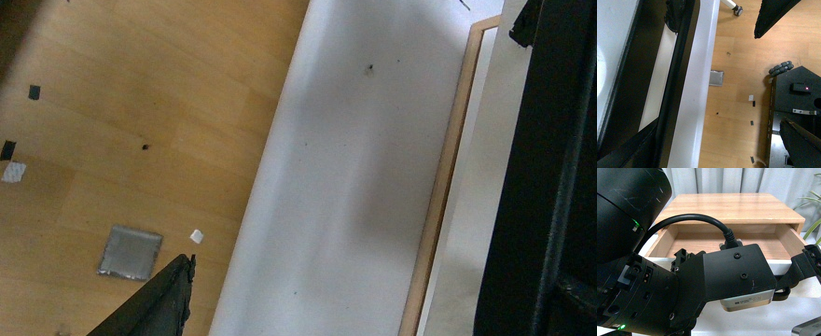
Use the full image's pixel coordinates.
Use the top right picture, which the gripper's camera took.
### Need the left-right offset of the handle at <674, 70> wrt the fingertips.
Left by 0.029 m

